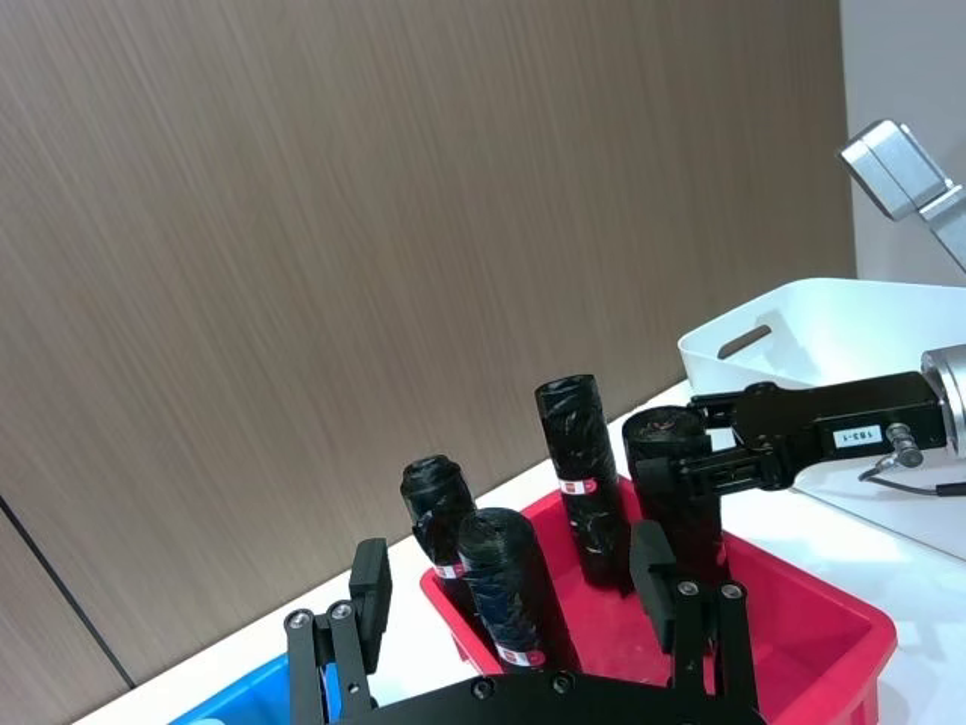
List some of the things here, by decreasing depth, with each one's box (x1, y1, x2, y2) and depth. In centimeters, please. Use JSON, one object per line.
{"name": "white plastic bin", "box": [679, 279, 966, 559], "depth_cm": 62.6}
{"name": "red plastic bin", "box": [421, 480, 897, 725], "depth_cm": 33.3}

